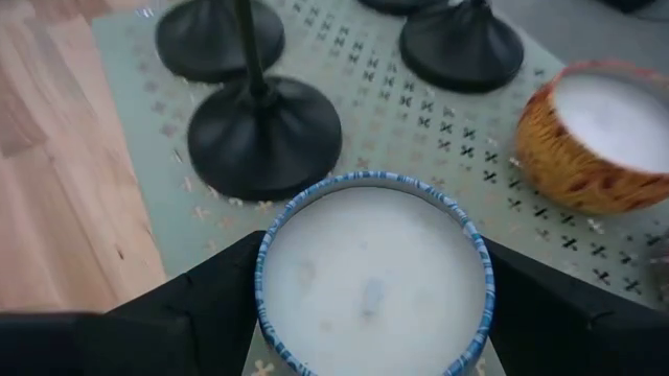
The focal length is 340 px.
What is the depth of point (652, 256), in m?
0.136
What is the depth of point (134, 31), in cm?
18.9
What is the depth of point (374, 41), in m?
0.195
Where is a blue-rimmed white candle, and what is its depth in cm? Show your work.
Pixel: (373, 274)
Opposite edges: (255, 273), (492, 273)
Apparent size = 492 - 255 = 237 px
Real size ~ 6.0 cm
Distance from the camera = focal length * real size / apparent size = 340 * 6.0 / 237 = 8.6 cm
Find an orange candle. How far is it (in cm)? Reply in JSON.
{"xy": [600, 132], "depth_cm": 13.7}
